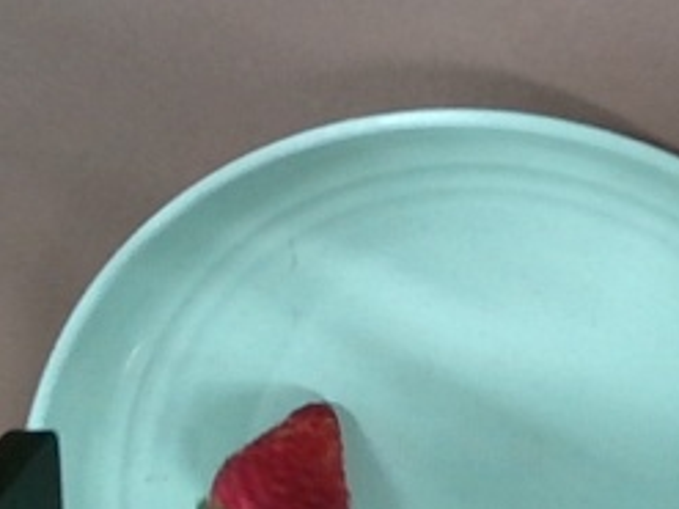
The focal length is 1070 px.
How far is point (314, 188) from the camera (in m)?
0.222
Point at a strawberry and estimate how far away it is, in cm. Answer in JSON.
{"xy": [284, 491], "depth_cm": 22.5}
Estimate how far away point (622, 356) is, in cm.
22.2
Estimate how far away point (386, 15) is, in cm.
22.6
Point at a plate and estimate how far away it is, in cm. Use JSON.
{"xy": [655, 306], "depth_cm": 21.8}
